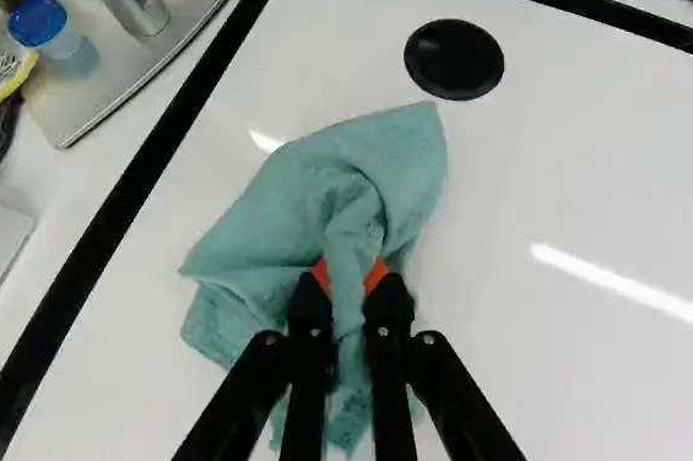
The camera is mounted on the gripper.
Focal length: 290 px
The true width of the black disc is 89 mm.
The black disc lies at roughly 261 mm from the camera.
